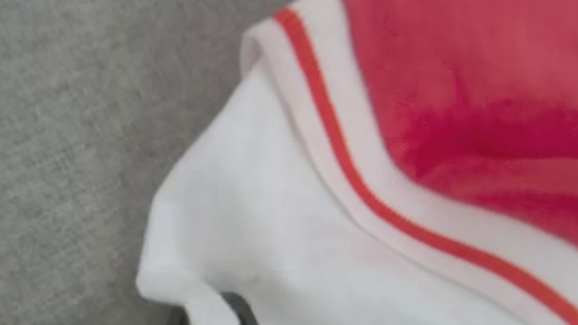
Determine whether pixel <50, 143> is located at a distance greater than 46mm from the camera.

yep

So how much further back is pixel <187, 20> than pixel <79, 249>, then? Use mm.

26

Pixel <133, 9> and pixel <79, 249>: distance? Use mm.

57

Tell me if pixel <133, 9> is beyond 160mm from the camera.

nope

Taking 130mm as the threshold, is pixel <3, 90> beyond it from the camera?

nope

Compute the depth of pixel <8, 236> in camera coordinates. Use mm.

96

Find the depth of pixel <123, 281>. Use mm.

106

